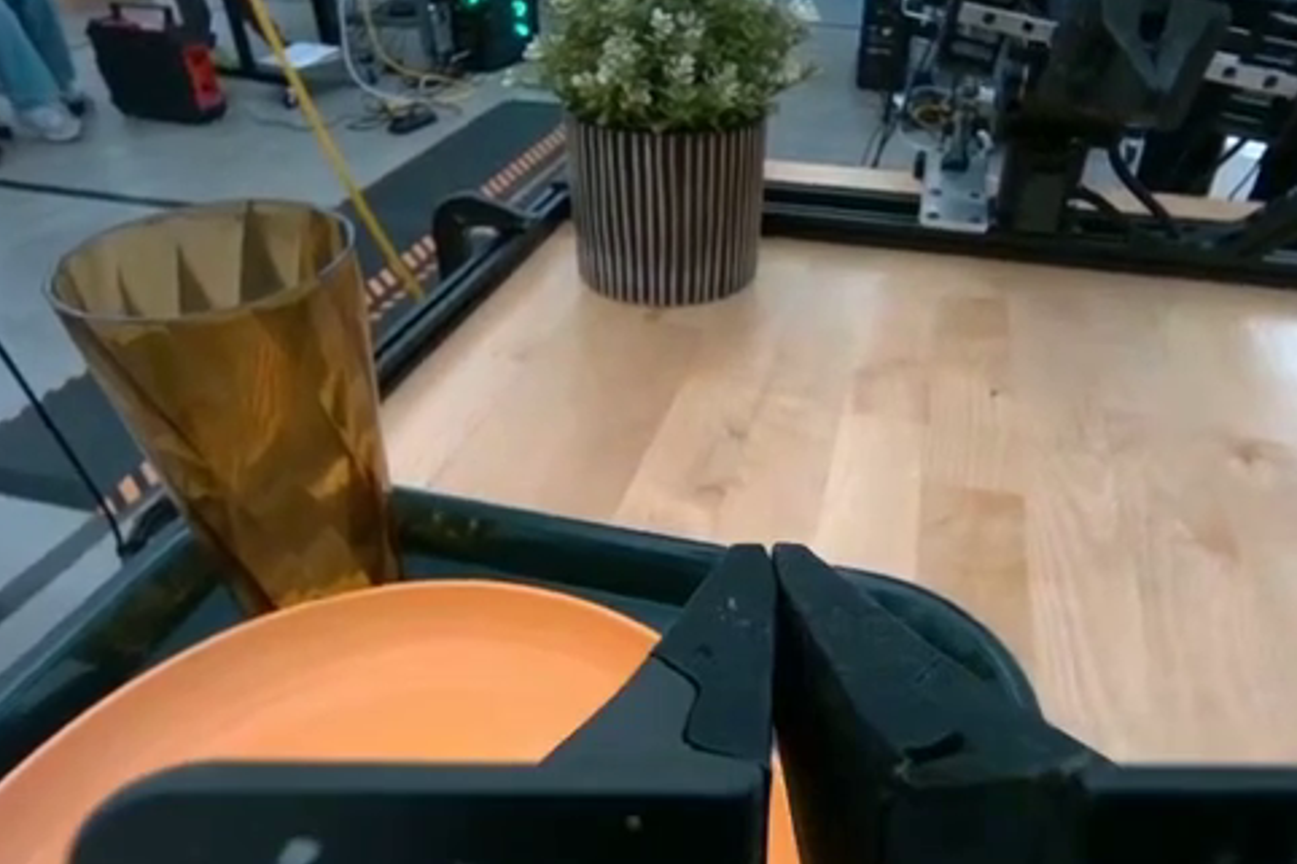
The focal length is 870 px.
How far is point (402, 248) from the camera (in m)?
2.572
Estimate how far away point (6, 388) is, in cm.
200.7
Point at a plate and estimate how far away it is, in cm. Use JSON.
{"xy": [364, 722], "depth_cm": 29.9}
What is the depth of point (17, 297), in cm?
236.8
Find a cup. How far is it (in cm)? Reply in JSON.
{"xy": [240, 399], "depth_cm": 25.9}
